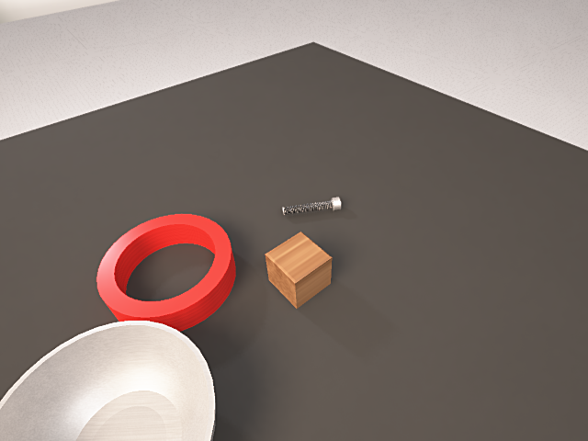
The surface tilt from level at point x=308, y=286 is 90 degrees.
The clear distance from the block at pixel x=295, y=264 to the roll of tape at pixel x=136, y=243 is 0.028 m.
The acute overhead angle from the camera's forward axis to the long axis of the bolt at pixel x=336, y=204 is 84 degrees.
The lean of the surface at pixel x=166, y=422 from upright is 87 degrees.
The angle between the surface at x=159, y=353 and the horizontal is 59 degrees.
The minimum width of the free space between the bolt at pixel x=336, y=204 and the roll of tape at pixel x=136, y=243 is 0.060 m.
